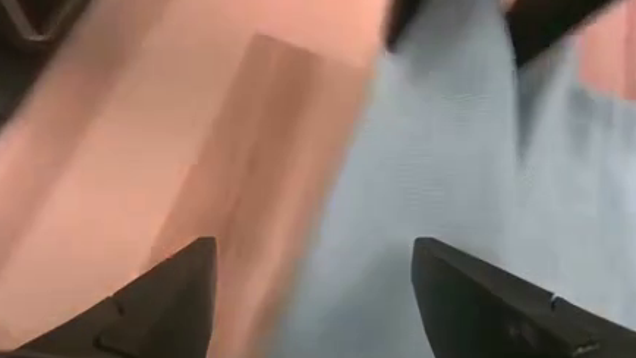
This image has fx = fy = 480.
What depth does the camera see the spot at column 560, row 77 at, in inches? 7.0in.
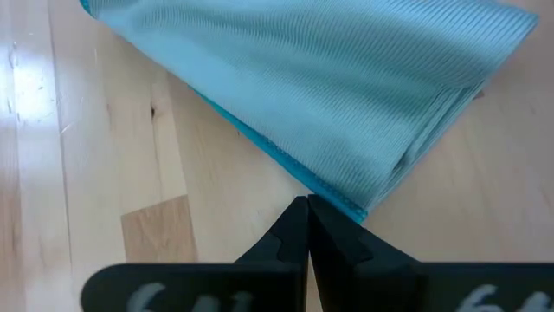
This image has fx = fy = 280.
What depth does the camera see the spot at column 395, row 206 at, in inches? 4.1in.
